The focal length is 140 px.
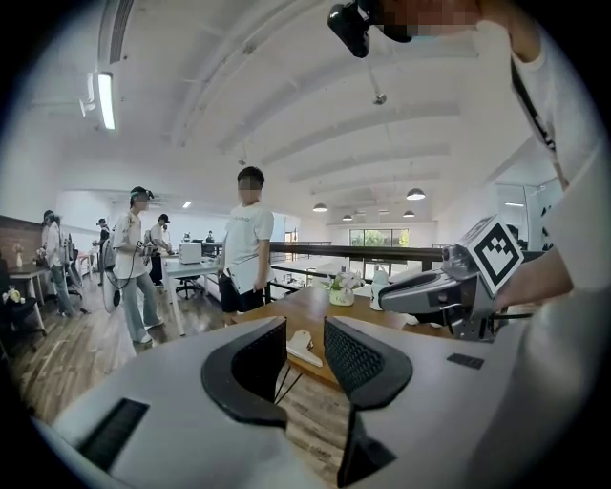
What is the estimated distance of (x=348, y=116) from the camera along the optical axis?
2475 mm

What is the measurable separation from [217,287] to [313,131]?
4.177 m

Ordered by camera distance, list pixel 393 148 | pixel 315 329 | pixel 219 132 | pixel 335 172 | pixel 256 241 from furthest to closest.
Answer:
pixel 335 172
pixel 393 148
pixel 219 132
pixel 256 241
pixel 315 329

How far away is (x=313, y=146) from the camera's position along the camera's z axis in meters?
3.563

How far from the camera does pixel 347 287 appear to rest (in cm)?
64.1

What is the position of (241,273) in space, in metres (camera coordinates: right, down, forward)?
(-0.493, 0.219, 1.027)

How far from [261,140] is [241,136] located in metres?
0.566

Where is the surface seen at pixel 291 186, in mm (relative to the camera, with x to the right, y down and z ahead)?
(-600, -2427, 5728)

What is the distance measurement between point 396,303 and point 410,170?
541.5 centimetres

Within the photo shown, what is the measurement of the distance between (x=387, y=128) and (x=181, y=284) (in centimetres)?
563.1

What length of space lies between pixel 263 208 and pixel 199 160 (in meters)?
3.749

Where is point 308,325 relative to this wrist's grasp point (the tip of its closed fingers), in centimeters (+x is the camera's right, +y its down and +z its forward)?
(0.3, 26.7, 41.9)

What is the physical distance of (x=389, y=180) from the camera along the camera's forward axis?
431.7 cm

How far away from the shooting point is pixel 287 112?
2.398 meters

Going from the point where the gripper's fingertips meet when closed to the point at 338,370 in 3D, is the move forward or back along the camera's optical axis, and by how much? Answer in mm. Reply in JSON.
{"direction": "back", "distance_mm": 33}

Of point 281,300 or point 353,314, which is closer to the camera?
point 353,314

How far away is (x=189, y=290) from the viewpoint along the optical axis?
2.541 m

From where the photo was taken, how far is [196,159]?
2.973 metres

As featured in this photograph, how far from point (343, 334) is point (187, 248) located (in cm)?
216.6

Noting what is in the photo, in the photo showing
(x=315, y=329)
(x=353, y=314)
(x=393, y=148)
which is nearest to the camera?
(x=315, y=329)

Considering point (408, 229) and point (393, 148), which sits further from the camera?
point (408, 229)

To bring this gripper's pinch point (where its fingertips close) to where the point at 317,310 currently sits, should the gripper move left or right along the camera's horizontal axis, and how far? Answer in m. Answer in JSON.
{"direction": "right", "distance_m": 0.046}

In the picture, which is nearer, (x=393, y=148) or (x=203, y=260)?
(x=203, y=260)

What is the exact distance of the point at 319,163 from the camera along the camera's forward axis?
4.361 metres

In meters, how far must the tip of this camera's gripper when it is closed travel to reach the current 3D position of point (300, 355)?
0.353

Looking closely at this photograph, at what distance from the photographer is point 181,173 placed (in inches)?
108.01

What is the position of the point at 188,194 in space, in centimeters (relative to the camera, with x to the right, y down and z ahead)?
(-304.8, -131.4, 301.3)
